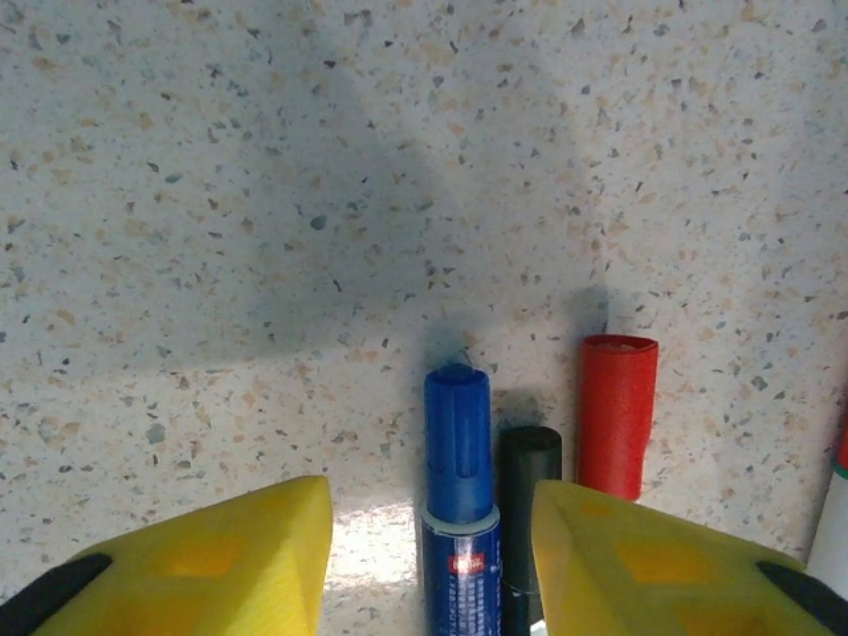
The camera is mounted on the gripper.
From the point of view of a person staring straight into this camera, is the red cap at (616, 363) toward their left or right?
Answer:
left
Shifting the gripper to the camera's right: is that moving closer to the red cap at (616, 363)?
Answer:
yes
